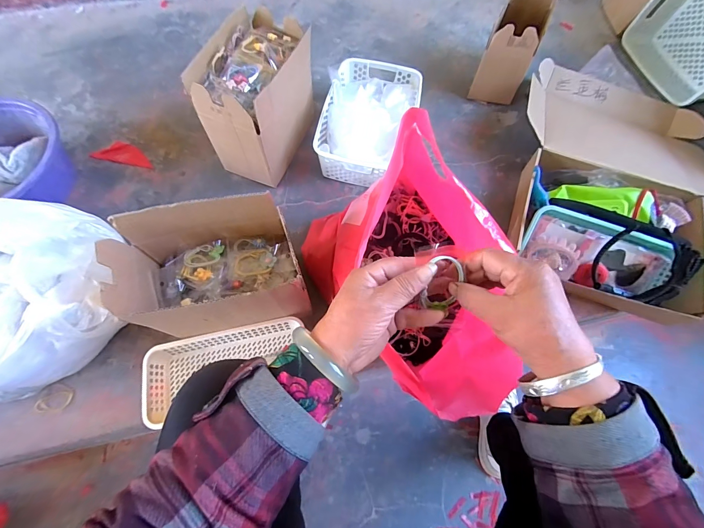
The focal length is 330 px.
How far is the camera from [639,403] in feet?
0.752

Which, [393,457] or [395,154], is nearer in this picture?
[395,154]

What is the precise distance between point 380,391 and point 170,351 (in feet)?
1.445

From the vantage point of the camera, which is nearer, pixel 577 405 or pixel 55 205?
pixel 577 405

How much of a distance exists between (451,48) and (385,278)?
0.945m

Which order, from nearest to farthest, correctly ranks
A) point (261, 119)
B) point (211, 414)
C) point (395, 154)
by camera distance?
point (211, 414) < point (395, 154) < point (261, 119)

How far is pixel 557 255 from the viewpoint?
0.597 meters

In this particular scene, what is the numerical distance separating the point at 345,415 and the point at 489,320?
57.3cm

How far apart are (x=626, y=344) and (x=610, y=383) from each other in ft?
2.553

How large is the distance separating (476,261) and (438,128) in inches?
25.09

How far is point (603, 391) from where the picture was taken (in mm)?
227

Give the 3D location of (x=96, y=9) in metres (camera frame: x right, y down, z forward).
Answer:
(-0.738, -0.735, 0.953)

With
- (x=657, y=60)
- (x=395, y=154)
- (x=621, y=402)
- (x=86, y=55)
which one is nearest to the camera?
(x=621, y=402)

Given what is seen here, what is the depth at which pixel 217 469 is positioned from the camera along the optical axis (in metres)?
0.239

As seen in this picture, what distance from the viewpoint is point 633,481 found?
0.213m

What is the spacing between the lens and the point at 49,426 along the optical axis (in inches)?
21.81

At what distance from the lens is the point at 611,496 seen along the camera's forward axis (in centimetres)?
21.9

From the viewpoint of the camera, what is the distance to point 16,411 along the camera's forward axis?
0.561m

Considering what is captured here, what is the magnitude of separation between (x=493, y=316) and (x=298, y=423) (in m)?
0.173

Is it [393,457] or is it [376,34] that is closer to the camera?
[393,457]

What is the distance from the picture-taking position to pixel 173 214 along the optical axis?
0.468m

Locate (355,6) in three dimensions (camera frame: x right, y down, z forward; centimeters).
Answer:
(0.9, -78.9, 101.0)

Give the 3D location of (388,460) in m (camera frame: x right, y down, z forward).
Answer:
(0.078, 0.415, 0.700)
